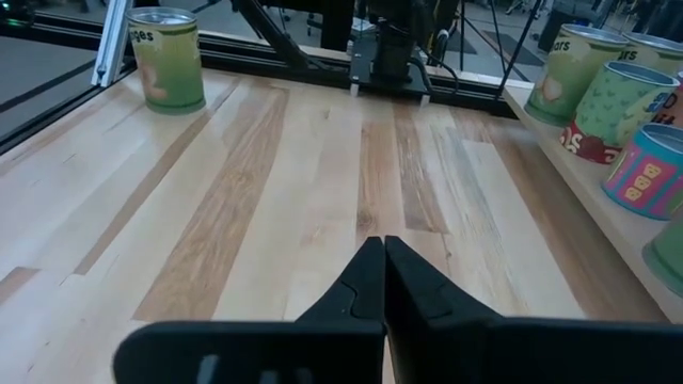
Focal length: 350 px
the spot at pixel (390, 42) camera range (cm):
48.8
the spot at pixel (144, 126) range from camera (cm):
38.0
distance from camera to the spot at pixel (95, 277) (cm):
22.8
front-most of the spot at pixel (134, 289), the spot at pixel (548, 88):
spot at pixel (134, 289)
